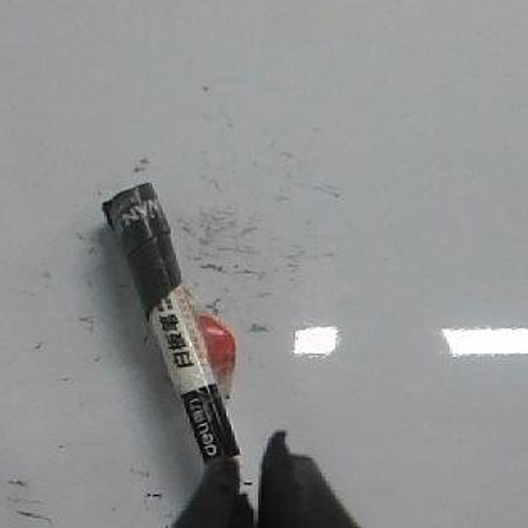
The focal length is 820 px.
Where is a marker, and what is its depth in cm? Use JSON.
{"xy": [134, 215], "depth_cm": 30.3}
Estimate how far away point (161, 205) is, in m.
0.332
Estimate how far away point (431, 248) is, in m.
0.335
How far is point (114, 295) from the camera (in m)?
0.328
